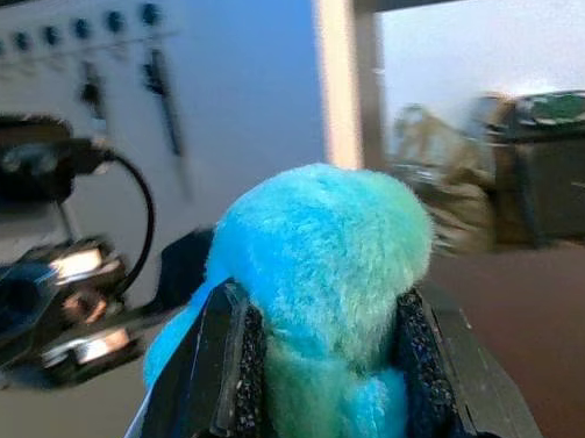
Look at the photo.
Prompt: Please tell me the depth of the plush at pixel (320, 249) as seen from the camera. (Unit: inches) Round it.
Response: Close to 3 inches.

Prompt: What distance is the spot at (559, 121) from the camera at? (Unit: inches) Round it.
Response: The spot at (559, 121) sits about 41 inches away.

Prompt: What is the Euclidean distance between the spot at (23, 358) and the spot at (341, 282)? (Unit: inches) Round it.
Response: approx 6 inches

Prompt: Estimate the distance between the camera and the spot at (295, 78). (Unit: inches) Round it.
Response: Looks like 16 inches.

Prompt: Give me the depth of the spot at (64, 236). (Unit: inches) Round it.
Response: Roughly 9 inches.

Prompt: How much farther into the scene does the spot at (172, 64) lie than the spot at (23, 358)? (Unit: inches) Round it.
Response: 10 inches, approximately.

Prompt: What's the range from the camera to the spot at (341, 282)? (Unit: inches) Round it.
Response: That's 3 inches.

Prompt: Quick one: depth of the spot at (449, 328)? (Unit: inches) Round it.
Response: Estimated at 3 inches.

